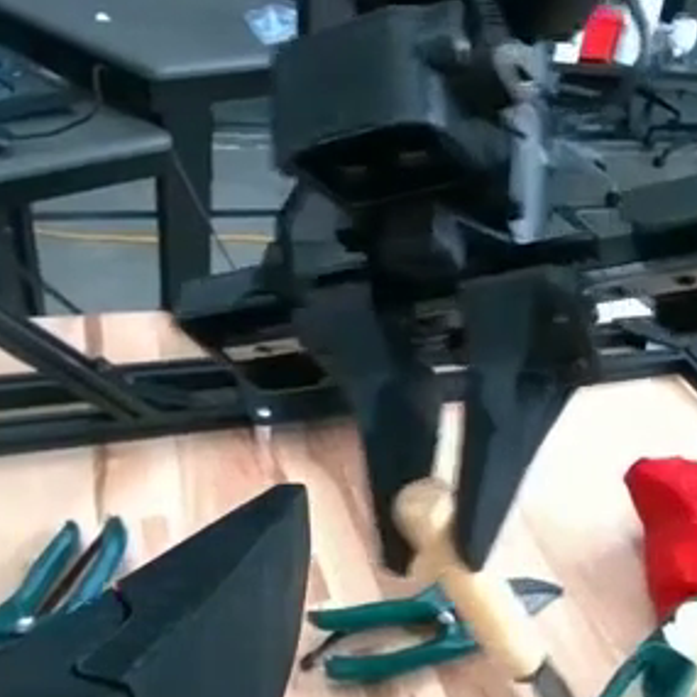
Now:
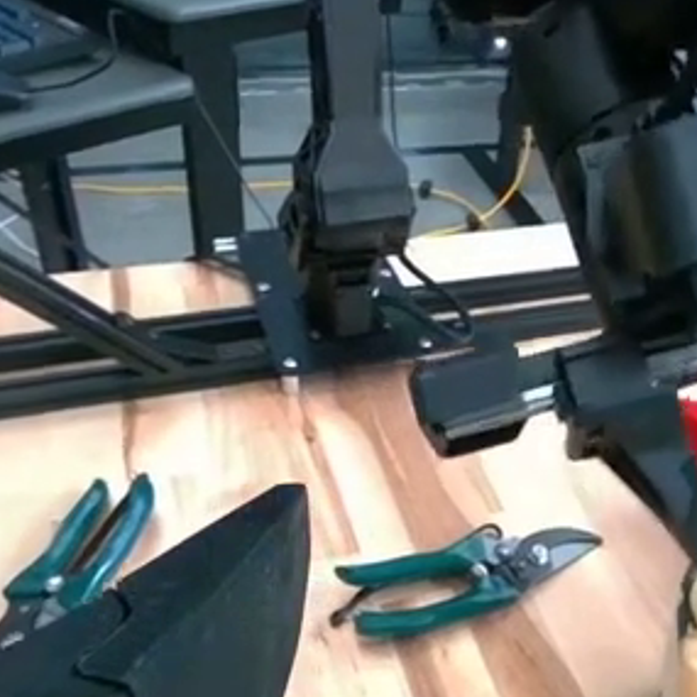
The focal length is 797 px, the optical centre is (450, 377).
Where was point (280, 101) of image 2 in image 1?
[243, 156]
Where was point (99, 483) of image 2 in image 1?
[70, 525]
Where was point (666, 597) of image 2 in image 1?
[624, 646]
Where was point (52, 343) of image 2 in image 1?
[27, 385]
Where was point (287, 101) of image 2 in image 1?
[250, 156]
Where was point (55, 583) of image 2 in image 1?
[25, 623]
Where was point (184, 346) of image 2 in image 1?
[159, 392]
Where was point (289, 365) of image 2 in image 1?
[263, 414]
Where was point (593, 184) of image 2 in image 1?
moved
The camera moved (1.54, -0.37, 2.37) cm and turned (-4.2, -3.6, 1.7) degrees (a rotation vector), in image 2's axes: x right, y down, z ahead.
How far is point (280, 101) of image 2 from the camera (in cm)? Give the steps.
In image 1: (243, 156)
Lens distortion: small
Without the rotation = (243, 156) rotated by (4.2, 3.6, -1.7) degrees = (284, 101)
Shift in x = 284 − 280 = 4 px, too small to triangulate
Depth by eye ≈ 349.8 cm
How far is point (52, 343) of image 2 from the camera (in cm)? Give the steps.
In image 1: (27, 385)
Lens distortion: small
Without the rotation = (27, 385) rotated by (4.2, 3.6, -1.7) degrees = (88, 339)
Shift in x = 88 − 52 = 36 px
Pixels from centre = 88 − 450 = -362 px
Depth = (focal length × move right − pixels from centre × move ahead) / shift = (797 × 1.54 − (-362) × 2.37) / 36 = (1227.38 − (-857.94)) / 36 = 2085.32 / 36 = 57.9 cm
